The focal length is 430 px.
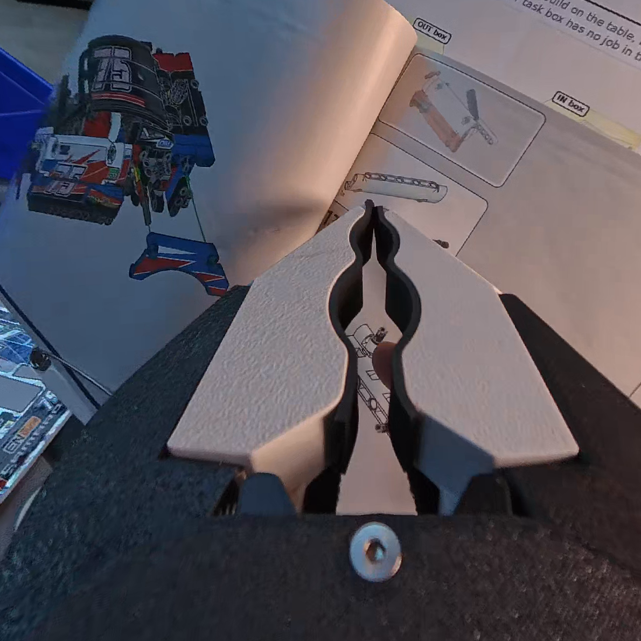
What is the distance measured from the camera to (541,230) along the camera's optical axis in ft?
0.45

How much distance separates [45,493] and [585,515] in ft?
0.24

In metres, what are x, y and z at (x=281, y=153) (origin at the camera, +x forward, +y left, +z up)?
(0.140, 0.012, 0.057)

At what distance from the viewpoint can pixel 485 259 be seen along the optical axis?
5.66 inches

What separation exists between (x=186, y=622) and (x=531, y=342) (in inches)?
2.57

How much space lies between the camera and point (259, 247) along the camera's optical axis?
157mm

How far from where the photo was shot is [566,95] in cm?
13.3

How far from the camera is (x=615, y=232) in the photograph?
0.13 metres

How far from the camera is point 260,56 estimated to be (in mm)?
140

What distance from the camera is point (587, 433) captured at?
0.07 meters

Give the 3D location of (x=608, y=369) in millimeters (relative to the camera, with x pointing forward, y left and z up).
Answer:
(135, -95, -15)

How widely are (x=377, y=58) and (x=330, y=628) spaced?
0.14 metres

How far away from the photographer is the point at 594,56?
12.7 centimetres

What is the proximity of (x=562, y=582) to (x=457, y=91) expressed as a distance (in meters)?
0.14

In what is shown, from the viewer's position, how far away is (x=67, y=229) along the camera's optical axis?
0.669 feet

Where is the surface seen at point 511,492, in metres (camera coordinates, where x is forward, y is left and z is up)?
(0.061, -0.027, -0.023)
